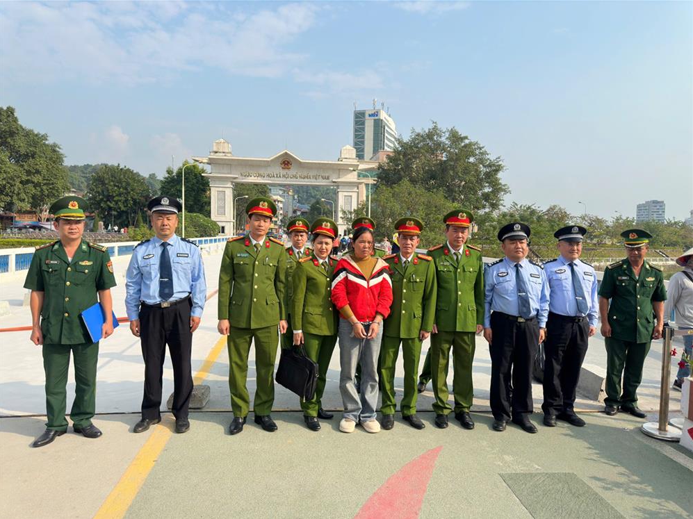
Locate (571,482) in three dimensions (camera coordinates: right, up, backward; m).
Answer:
(1.57, -1.55, -3.18)

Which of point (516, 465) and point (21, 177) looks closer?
point (516, 465)

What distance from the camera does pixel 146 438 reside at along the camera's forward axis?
145 inches

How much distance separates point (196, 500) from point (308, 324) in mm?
1647

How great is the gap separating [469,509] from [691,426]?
225 centimetres

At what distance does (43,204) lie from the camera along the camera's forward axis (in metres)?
43.2

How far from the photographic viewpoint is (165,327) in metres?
3.93

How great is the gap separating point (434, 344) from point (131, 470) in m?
2.65

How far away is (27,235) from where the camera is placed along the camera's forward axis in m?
36.4

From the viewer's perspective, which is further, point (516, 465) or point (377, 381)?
point (377, 381)

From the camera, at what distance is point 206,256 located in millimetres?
29307

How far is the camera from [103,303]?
155 inches

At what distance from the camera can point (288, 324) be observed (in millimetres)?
4628

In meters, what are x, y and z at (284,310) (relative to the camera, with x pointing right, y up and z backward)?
(-0.57, -0.47, -4.21)

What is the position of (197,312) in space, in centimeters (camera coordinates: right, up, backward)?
(-132, -48, -407)

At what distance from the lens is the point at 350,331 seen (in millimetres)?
4054

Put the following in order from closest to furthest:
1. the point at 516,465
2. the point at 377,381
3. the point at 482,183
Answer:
1. the point at 516,465
2. the point at 377,381
3. the point at 482,183

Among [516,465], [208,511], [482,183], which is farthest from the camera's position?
[482,183]

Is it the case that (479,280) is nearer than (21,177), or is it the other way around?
(479,280)

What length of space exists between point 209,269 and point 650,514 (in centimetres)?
1839

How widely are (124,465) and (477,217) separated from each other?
27.4 meters

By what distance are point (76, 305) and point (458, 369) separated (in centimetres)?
336

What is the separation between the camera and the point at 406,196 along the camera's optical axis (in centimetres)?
3213
